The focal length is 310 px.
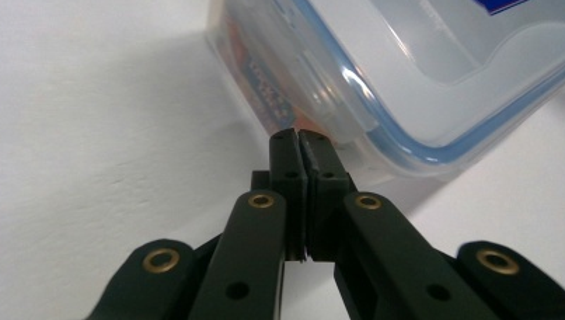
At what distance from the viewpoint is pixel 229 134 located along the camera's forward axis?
14.0 cm

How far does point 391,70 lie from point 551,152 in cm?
13.9

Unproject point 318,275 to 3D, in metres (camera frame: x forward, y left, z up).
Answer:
(0.128, -0.015, -0.049)

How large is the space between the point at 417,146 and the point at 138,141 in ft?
0.342

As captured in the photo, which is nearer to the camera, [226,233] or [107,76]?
[226,233]

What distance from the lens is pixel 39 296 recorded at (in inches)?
3.69

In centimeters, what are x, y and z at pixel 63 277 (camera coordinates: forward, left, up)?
(9.8, 7.2, -3.9)

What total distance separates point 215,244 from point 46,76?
108 millimetres

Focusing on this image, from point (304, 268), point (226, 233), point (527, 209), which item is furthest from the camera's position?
point (527, 209)

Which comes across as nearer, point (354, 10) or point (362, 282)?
point (362, 282)

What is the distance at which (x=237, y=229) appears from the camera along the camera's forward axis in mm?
67

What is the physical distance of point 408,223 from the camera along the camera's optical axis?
0.070m

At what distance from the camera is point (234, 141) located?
0.457 ft

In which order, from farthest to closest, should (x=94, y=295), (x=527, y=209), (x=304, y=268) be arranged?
(x=527, y=209) → (x=304, y=268) → (x=94, y=295)

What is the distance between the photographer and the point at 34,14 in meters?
0.129

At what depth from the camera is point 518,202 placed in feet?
0.626

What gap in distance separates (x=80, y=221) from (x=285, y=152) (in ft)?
0.252

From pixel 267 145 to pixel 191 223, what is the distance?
0.164ft

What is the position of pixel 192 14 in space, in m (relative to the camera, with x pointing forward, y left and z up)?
(0.159, 0.047, 0.076)

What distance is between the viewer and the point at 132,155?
12.1cm

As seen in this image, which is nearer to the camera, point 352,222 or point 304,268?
point 352,222

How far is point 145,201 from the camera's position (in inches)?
4.57
